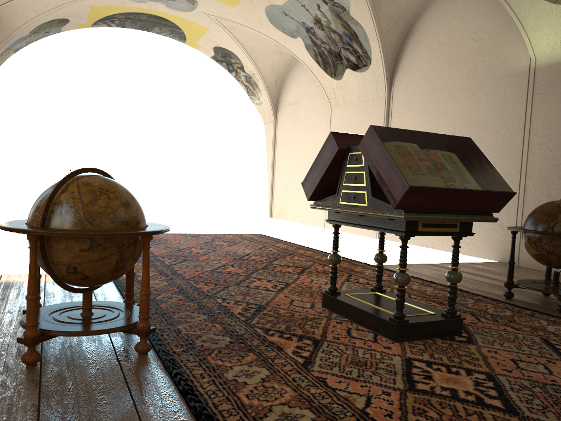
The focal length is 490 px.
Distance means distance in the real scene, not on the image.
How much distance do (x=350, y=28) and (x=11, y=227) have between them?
12.4 m

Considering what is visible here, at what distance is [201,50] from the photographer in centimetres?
2083

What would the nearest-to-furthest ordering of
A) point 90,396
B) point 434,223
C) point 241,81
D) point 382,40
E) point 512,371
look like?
point 90,396 < point 512,371 < point 434,223 < point 382,40 < point 241,81

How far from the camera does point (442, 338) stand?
180 inches

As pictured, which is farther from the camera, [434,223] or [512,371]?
[434,223]

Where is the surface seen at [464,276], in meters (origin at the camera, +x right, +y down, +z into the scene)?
(3.19, 0.97, 8.42)

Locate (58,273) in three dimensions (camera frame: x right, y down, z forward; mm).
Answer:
(-1659, 397, 3636)

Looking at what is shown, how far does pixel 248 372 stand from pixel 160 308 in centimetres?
192

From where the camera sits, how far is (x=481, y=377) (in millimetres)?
3625

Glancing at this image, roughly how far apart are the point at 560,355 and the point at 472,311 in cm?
148

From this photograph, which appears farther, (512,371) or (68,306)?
(68,306)

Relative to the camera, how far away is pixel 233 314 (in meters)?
5.01

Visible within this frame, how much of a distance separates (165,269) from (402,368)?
4576 millimetres

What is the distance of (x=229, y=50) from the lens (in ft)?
64.2

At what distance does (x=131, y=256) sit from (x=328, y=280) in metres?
3.89

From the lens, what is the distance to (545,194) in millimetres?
9517

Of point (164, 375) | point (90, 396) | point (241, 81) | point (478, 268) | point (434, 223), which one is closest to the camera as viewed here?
point (90, 396)

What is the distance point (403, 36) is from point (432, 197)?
10.8m

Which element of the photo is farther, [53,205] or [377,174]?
[377,174]

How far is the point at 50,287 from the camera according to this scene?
592 centimetres

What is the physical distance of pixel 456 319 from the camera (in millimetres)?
4635

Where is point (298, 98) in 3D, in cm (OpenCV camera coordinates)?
(71, -482, 1933)

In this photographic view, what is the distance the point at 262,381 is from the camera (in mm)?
3353
